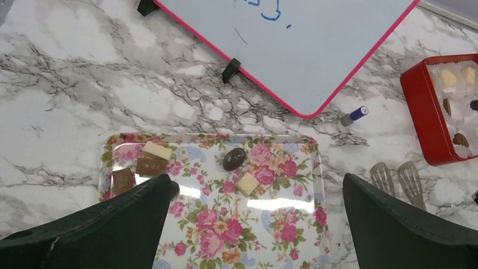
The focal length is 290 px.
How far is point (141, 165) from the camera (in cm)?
35.8
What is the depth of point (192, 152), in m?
0.398
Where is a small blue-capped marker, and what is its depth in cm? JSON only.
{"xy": [358, 113], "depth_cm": 43.7}
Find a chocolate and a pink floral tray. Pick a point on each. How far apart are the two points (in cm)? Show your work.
Chocolate: at (234, 159), depth ≈ 39.1 cm
Pink floral tray: at (243, 249), depth ≈ 38.6 cm
Offset in the image plane ≈ 12.1 cm
Depth offset = 39.1 - 38.6 = 0.5 cm
Straight-line distance = √(offset in the image plane² + depth offset²) = √(12.1² + 0.5²) = 12.1 cm
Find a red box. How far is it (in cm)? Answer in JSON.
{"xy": [424, 104], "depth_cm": 49.5}
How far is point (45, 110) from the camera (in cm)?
36.2
